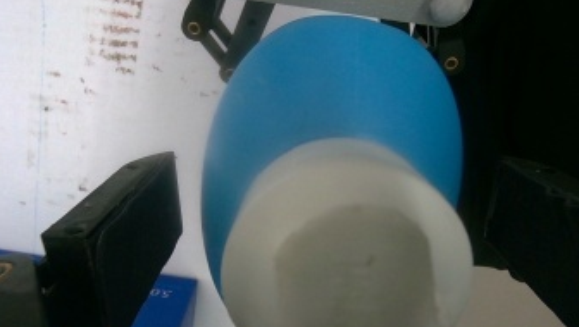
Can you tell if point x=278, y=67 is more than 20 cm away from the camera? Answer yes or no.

no

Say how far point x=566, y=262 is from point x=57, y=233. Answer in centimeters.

around 10.7 cm

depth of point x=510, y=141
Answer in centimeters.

around 36.6 cm

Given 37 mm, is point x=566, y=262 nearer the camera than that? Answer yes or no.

no

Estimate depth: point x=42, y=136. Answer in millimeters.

around 332 mm

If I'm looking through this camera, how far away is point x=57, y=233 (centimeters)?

around 7.2 cm

